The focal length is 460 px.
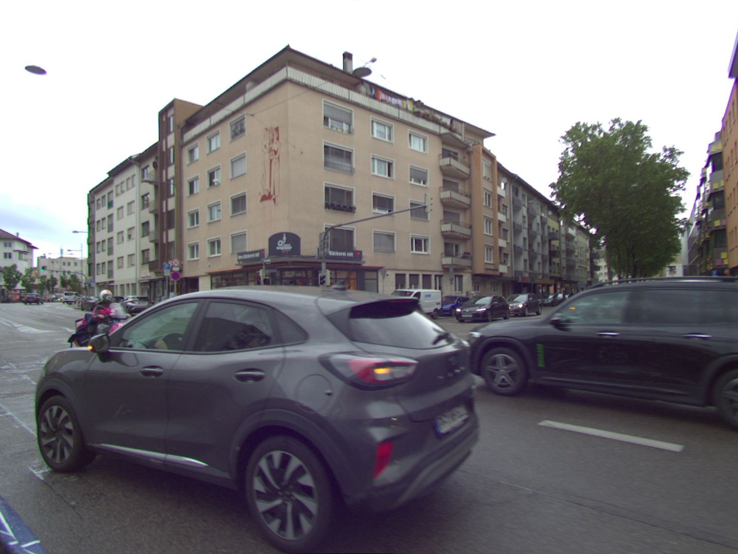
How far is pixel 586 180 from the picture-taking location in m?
44.7

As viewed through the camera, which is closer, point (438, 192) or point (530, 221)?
point (438, 192)

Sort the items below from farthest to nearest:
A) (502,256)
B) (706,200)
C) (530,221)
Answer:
(530,221) > (502,256) > (706,200)

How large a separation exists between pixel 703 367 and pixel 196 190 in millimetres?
39391

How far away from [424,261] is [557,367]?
3292cm

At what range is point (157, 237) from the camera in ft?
144

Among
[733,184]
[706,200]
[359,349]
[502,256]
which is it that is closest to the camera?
[359,349]

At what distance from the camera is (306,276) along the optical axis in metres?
30.0

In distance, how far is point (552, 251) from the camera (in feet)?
253

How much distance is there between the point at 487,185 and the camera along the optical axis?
155 ft

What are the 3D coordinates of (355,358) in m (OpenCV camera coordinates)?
(-0.08, 0.49, 2.83)

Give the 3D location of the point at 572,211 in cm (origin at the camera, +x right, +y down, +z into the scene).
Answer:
(1957, -613, 4485)

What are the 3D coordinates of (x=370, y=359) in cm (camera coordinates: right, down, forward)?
(1, 50, 286)

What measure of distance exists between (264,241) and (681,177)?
41643 millimetres

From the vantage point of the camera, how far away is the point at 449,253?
4284 cm

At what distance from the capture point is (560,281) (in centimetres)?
8021

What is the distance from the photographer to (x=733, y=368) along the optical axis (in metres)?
5.04

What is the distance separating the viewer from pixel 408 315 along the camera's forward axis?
2929cm

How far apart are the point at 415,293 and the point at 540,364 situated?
31.6 m

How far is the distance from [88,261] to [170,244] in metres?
32.9

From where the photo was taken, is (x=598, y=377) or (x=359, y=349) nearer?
(x=359, y=349)

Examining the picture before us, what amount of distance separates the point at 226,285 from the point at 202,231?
583 centimetres
